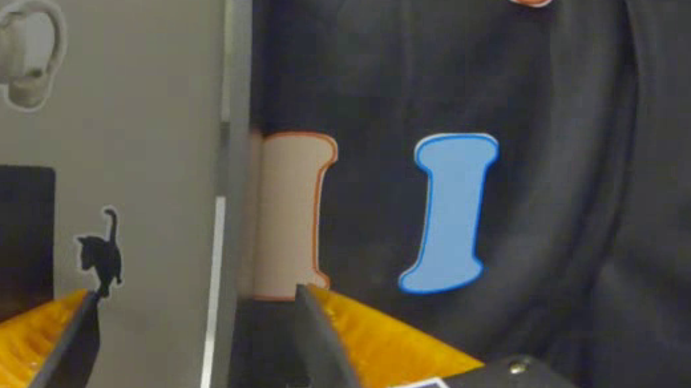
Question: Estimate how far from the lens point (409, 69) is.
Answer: 25.9 inches

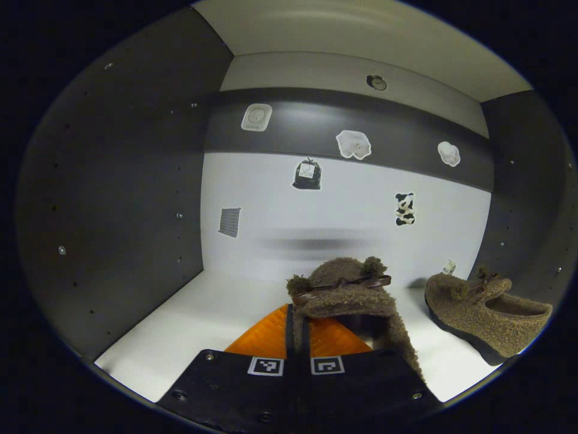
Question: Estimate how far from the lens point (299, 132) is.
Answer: 8.9 inches

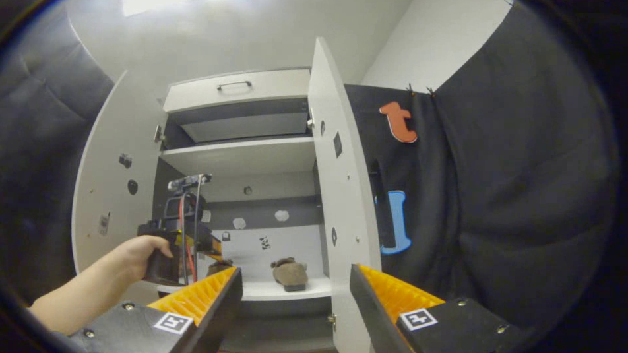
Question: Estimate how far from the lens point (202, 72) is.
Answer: 63.0 inches

